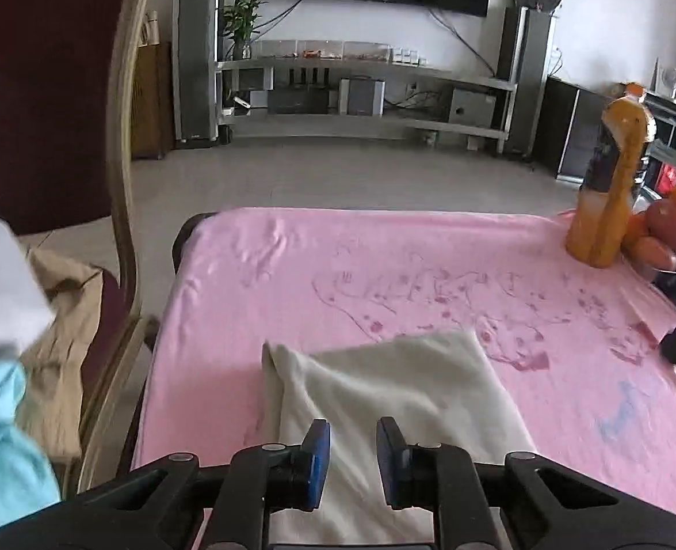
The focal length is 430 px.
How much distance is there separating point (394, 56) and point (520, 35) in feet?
2.398

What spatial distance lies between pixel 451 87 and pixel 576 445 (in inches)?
92.14

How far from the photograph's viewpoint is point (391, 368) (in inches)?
13.74

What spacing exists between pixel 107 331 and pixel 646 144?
27.96 inches

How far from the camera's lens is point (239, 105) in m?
2.186

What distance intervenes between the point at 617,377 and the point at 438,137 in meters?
2.238

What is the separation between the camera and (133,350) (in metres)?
0.383

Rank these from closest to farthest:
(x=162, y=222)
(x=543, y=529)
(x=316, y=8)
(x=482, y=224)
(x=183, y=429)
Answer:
(x=543, y=529) → (x=183, y=429) → (x=482, y=224) → (x=162, y=222) → (x=316, y=8)

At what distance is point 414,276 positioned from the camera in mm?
518

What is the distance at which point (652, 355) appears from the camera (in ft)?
1.362

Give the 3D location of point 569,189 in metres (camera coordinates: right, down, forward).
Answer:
(1.270, -0.507, 2.108)

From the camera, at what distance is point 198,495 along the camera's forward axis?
83 millimetres

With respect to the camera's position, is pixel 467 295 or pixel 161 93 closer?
pixel 467 295

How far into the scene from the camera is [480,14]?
6.661 feet

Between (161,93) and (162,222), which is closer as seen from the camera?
(162,222)

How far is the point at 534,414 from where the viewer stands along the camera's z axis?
34.1 centimetres

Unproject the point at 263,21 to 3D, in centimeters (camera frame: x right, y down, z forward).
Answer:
(-41.6, -140.4, 204.0)

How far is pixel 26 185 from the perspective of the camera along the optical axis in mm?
413

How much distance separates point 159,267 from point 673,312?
1285mm

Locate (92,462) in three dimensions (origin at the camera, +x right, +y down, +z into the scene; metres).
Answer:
(-0.188, 0.134, 0.262)

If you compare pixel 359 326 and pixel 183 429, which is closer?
pixel 183 429

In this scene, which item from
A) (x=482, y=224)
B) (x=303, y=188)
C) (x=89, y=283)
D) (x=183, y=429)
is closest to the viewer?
(x=183, y=429)

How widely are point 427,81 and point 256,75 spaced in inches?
37.63
